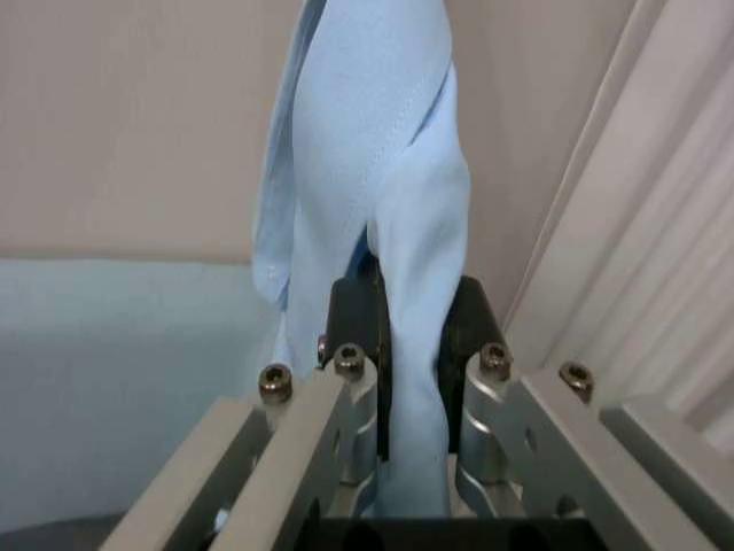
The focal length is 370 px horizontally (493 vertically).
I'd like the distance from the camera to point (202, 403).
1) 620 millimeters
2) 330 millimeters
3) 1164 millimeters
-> 1
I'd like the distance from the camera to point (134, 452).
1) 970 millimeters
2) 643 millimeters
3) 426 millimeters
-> 2
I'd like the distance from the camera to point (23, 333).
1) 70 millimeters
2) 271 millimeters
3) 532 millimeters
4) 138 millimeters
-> 3
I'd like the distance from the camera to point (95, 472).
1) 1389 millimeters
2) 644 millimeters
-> 2
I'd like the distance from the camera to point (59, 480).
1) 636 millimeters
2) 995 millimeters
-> 1
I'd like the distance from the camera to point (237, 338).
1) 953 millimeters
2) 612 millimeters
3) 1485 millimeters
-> 2
